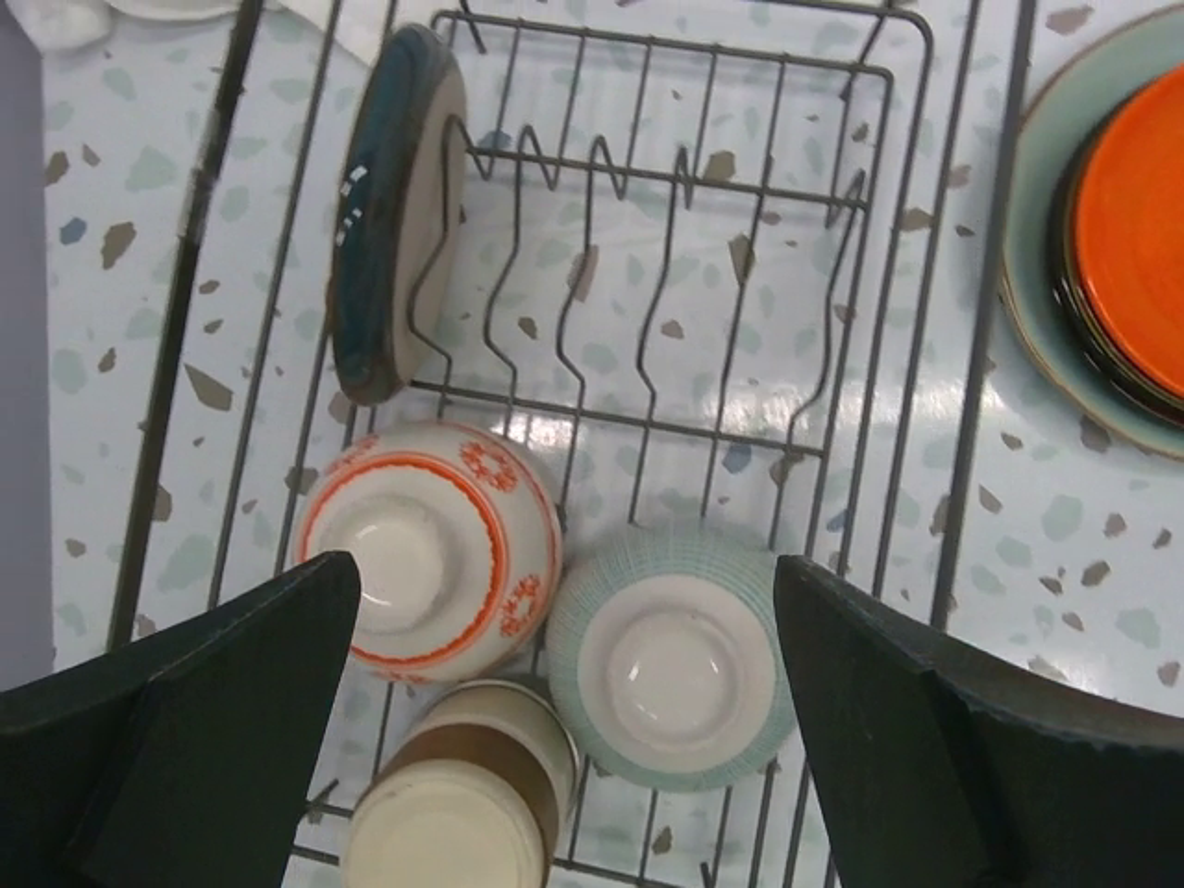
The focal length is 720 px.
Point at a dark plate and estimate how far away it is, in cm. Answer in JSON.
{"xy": [404, 158], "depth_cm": 21.9}
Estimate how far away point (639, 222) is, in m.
0.339
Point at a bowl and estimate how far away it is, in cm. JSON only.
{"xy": [441, 513], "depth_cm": 26.3}
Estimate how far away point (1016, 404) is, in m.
0.319
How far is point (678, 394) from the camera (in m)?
0.333
